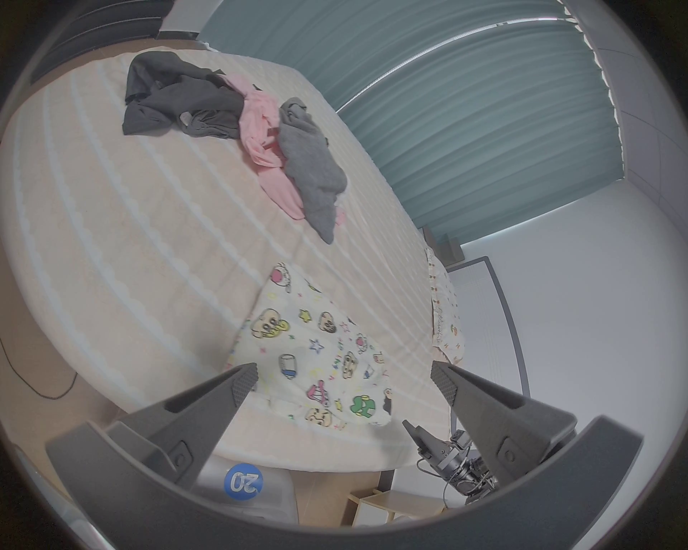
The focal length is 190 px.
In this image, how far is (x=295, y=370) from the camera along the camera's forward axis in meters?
0.237

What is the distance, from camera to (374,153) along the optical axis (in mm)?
1309

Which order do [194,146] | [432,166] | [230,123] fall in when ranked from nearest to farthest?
1. [194,146]
2. [230,123]
3. [432,166]

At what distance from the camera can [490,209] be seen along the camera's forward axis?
1374 millimetres

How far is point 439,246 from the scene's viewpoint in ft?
5.813

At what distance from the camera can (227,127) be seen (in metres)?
0.279

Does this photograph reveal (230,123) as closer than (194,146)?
No

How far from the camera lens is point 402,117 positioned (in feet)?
3.493

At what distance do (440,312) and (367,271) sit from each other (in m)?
0.641

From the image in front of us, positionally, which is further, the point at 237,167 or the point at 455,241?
the point at 455,241

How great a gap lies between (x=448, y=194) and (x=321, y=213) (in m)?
1.495

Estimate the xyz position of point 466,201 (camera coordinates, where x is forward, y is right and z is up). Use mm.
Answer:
(1402, 1098, 661)

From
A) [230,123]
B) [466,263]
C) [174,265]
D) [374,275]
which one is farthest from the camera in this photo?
[466,263]

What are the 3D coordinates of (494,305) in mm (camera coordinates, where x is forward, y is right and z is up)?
(1095, 1090, -216)

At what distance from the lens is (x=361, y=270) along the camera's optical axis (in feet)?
1.734

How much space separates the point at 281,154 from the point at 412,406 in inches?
31.77

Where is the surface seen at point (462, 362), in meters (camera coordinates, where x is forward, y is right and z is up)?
(1.002, 0.767, -0.559)

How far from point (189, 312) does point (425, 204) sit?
5.815 ft

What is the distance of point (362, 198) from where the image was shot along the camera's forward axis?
0.721 metres

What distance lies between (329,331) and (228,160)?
1.248 ft

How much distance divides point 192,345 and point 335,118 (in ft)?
4.110

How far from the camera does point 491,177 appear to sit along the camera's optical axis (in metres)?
1.171
